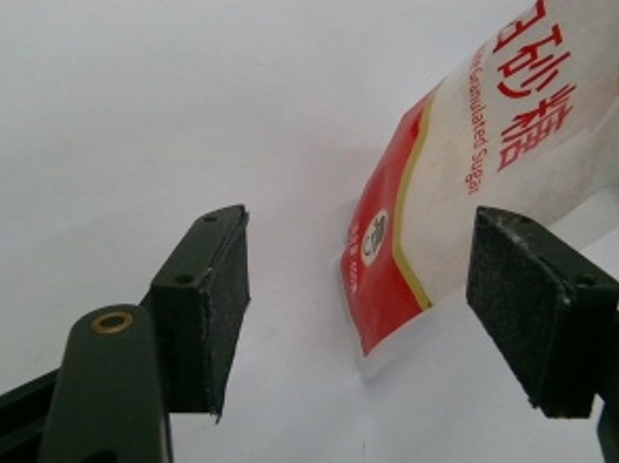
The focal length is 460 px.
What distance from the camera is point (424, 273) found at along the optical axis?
0.416 ft

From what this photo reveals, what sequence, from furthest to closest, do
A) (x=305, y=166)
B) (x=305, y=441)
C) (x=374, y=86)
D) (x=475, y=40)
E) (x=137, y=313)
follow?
(x=475, y=40) → (x=374, y=86) → (x=305, y=166) → (x=305, y=441) → (x=137, y=313)

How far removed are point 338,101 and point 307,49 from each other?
1.61 inches

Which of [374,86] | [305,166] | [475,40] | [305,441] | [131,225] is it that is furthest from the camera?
[475,40]

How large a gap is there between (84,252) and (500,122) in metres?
0.152

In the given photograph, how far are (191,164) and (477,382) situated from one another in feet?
0.521

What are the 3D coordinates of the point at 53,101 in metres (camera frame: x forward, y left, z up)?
(0.199, 0.112, 0.057)

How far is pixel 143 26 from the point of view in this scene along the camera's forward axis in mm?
237

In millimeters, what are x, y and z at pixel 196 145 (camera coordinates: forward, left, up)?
(211, 52, 40)

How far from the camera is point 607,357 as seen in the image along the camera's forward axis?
0.233 ft

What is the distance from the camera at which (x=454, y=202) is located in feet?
0.406

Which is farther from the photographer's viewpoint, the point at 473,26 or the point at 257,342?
the point at 473,26

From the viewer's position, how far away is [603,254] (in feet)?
0.869

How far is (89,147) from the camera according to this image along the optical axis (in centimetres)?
19.3

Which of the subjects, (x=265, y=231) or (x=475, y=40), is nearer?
(x=265, y=231)

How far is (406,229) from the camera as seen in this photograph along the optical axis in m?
0.146

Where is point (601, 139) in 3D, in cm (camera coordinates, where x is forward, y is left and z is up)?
(9.0, -5.8, 1.9)

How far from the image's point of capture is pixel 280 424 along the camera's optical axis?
0.163 meters

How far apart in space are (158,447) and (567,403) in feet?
0.212

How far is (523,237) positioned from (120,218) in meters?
0.152

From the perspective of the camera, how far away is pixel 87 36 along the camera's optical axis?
0.223 m

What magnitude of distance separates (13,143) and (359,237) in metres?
0.144
